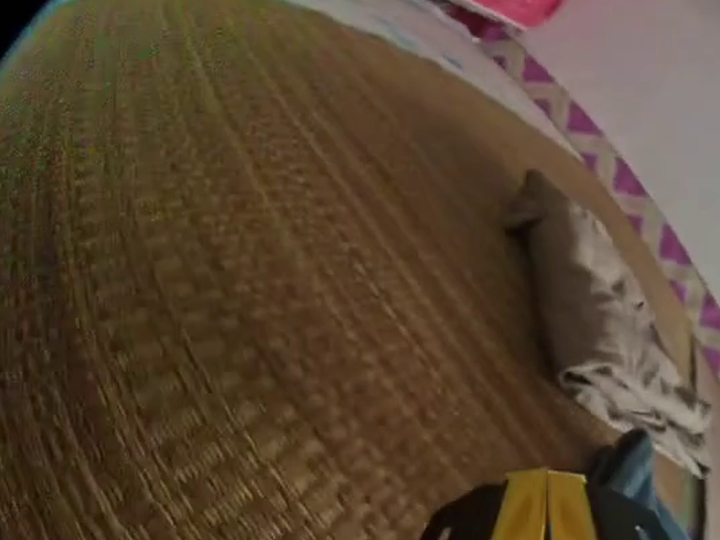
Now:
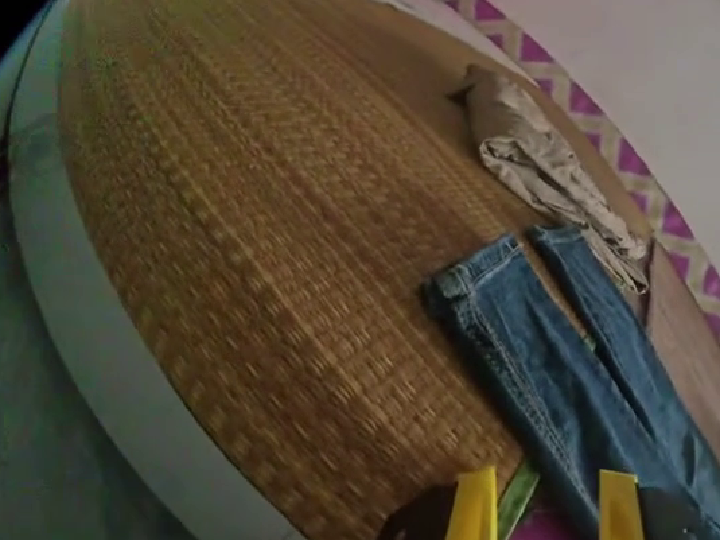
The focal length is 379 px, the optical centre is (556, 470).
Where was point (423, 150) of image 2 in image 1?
[472, 396]
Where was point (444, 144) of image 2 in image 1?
[500, 355]
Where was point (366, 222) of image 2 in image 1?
out of view
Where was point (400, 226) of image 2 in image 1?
out of view
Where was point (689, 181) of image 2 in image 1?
out of view
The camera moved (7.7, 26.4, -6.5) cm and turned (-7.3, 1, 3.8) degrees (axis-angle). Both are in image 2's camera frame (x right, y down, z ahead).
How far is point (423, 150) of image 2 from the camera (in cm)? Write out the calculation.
Same point in image 1: (472, 396)
Lens distortion: too large to triangulate
Depth ≈ 30.5 cm
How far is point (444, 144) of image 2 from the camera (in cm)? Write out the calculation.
Same point in image 1: (500, 355)
Lens distortion: too large to triangulate
Depth ≈ 34.4 cm
